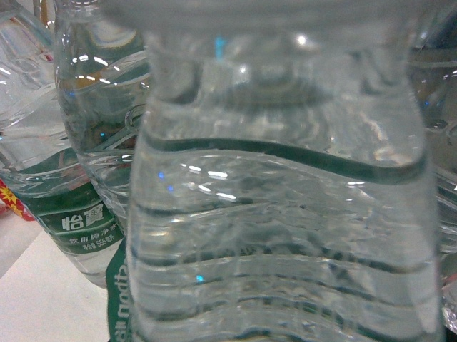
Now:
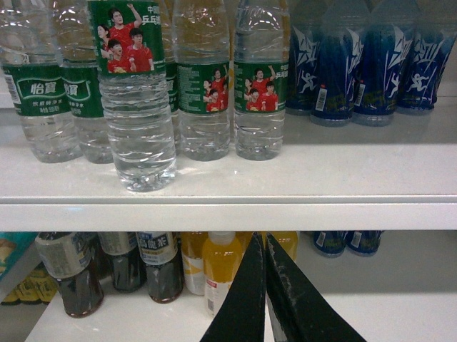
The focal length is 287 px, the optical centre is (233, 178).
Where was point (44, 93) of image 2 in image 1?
[85, 226]
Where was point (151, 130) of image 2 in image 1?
out of view
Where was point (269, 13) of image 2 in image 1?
out of view
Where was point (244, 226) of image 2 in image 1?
out of view
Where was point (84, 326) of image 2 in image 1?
out of view
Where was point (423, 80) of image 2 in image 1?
out of view
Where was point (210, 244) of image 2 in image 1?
out of view
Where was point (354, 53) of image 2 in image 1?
out of view
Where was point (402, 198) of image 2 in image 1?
out of view
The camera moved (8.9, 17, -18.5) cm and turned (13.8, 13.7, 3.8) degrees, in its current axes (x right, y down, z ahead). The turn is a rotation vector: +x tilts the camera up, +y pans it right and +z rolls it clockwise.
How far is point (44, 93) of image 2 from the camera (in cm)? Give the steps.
Match in image 1: (85, 226)
Lens distortion: small
Corrected for the turn = (85, 226) rotated by (-13.8, -13.7, -3.8) degrees = (-29, 334)
Parallax in y = 334 − 93 = 241 px
Pixels from centre = 334 − 178 = 156 px
Depth = (focal length × move down − pixels from centre × move ahead) ÷ parallax = (287 × 17 − 156 × (-18.5)) ÷ 241 = (4879 − (-2886)) ÷ 241 = 7765 ÷ 241 = 32.2 cm
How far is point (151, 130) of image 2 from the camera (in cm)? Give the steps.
Match in image 1: out of view, so can't triangulate
Depth by eye ≈ 27.1 cm
